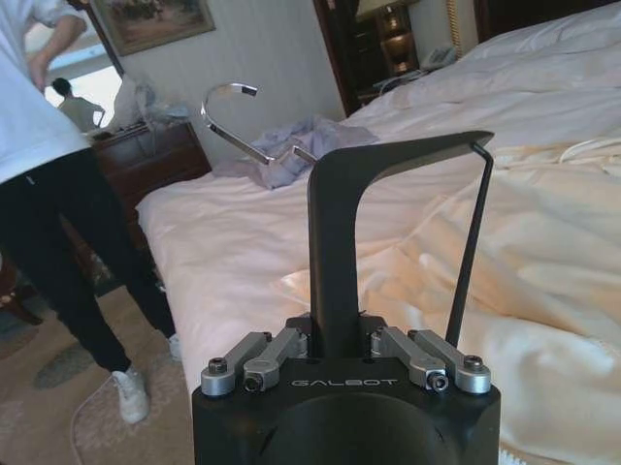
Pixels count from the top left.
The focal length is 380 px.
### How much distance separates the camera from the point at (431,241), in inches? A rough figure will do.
19 in

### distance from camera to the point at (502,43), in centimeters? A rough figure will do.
179 cm

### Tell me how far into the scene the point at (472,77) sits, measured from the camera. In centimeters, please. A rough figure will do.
127 cm

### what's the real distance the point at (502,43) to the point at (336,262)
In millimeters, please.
2052 mm

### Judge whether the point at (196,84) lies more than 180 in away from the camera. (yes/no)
no

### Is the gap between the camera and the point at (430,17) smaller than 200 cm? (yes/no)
no

